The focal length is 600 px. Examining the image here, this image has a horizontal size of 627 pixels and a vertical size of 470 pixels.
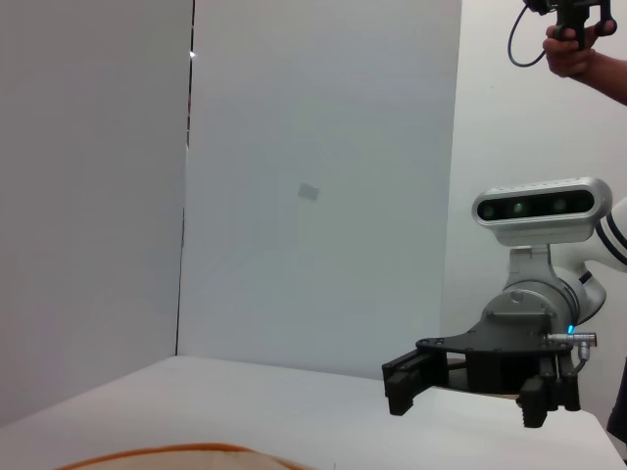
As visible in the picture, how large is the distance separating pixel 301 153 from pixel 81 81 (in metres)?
0.333

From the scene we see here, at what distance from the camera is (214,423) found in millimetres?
649

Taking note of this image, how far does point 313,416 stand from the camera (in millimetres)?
687

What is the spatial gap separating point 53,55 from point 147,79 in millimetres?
172

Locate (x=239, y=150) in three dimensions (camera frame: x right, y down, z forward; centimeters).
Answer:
(-10.0, -13.1, 88.9)

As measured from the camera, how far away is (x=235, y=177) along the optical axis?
89.3 centimetres

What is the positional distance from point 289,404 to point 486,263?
33.49 inches

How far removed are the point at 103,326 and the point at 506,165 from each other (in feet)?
3.286

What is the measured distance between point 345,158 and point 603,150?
30.79 inches

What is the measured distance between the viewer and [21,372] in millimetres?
633

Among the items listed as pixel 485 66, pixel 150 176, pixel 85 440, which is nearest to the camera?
pixel 85 440

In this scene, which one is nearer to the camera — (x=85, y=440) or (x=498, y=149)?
(x=85, y=440)

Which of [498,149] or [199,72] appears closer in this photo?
[199,72]

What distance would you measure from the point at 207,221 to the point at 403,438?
0.438 m

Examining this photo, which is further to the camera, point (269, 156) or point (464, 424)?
point (269, 156)

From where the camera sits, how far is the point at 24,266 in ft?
2.007

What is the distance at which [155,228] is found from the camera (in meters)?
0.830

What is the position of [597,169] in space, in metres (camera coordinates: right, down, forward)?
(0.654, -0.153, 1.360)

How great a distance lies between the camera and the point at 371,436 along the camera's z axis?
63.7cm

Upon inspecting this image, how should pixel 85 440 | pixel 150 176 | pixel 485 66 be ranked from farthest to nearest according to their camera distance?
pixel 485 66, pixel 150 176, pixel 85 440

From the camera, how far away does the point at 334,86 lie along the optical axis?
867mm

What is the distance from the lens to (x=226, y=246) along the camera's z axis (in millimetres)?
905

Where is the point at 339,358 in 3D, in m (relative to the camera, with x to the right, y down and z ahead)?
(0.048, 0.181, 0.891)
